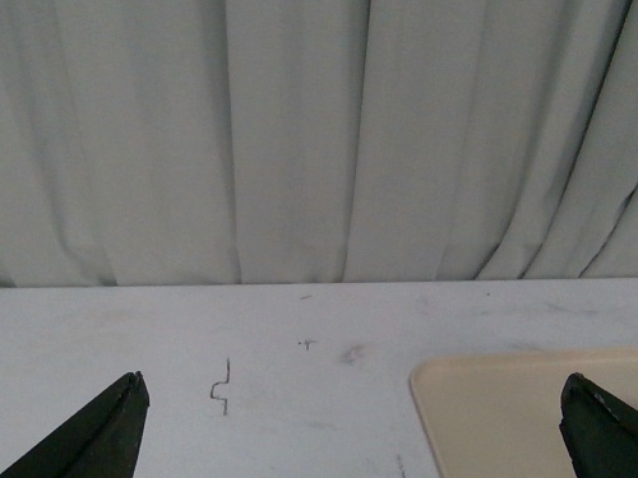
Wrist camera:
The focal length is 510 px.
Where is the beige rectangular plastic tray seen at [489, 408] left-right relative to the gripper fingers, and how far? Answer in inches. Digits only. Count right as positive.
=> 6.1
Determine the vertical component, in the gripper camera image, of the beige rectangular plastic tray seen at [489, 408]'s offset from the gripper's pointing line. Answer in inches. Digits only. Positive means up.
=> -9.8
